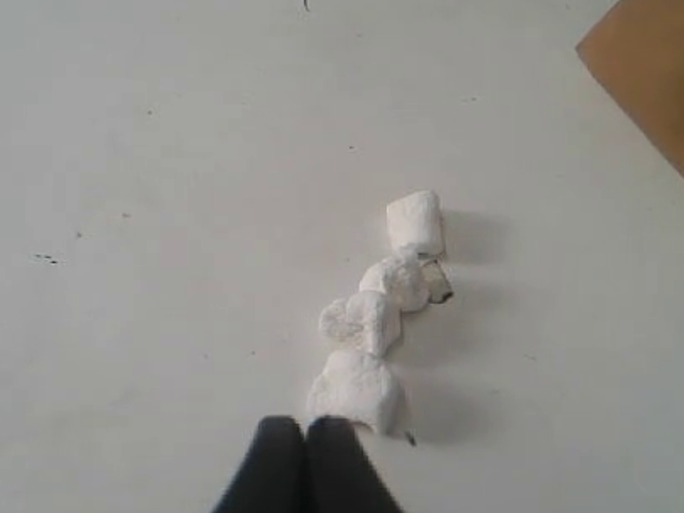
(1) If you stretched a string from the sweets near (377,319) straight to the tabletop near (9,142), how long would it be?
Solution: About 17.9 centimetres.
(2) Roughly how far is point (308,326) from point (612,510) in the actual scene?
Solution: About 11.2 centimetres.
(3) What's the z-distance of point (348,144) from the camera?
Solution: About 36.9 centimetres.
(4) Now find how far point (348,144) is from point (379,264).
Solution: About 8.8 centimetres.
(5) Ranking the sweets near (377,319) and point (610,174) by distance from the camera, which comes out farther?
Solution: Point (610,174).
